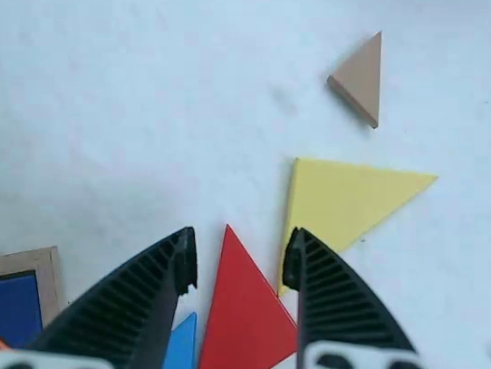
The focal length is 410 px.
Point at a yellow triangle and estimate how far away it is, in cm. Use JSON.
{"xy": [343, 199], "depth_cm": 19.7}
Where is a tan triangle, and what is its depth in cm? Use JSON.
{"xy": [359, 82], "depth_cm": 19.9}
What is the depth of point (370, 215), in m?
0.197
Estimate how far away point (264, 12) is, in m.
0.208
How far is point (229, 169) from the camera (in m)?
0.207
